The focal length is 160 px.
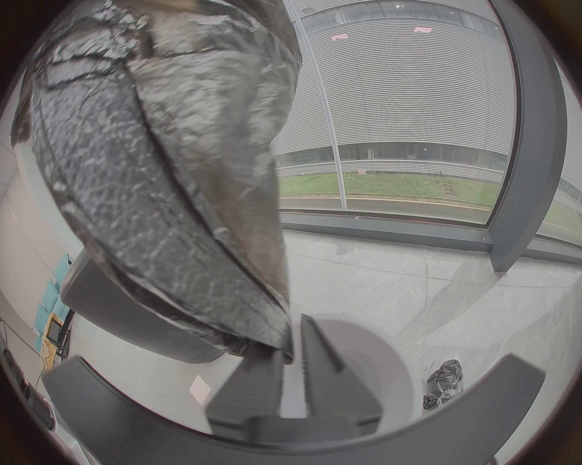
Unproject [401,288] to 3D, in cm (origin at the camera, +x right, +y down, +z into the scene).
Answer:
(31.6, 15.7, 37.5)

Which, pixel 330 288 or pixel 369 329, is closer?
pixel 369 329

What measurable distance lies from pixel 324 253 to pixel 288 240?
0.179 meters

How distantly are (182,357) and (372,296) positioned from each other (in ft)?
1.805

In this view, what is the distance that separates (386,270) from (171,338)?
59.8cm

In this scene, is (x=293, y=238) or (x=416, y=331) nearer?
(x=416, y=331)

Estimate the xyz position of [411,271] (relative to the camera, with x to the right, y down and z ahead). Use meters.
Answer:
(0.369, 0.115, 0.396)

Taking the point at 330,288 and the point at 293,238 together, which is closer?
the point at 330,288

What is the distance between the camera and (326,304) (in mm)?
425

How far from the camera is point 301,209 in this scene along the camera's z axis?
70.4 centimetres

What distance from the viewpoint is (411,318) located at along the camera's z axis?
31.0 cm

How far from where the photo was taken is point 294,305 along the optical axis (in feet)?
1.493

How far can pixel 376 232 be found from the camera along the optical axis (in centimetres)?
50.6

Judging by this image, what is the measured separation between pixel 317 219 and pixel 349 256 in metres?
0.206

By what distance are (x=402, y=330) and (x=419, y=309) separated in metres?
0.075

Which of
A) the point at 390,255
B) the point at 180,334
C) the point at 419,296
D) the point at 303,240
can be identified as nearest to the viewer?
the point at 180,334

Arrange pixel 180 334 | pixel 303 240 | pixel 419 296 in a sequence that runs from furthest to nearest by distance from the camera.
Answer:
pixel 303 240, pixel 419 296, pixel 180 334

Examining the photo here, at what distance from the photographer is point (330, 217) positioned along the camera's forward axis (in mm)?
621

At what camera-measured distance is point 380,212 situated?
0.551 meters

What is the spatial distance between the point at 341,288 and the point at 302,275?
5.38 inches

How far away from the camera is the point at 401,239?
46.7cm

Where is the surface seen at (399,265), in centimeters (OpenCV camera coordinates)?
(34.3, 9.9, 42.7)

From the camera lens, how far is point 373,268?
1.485 feet
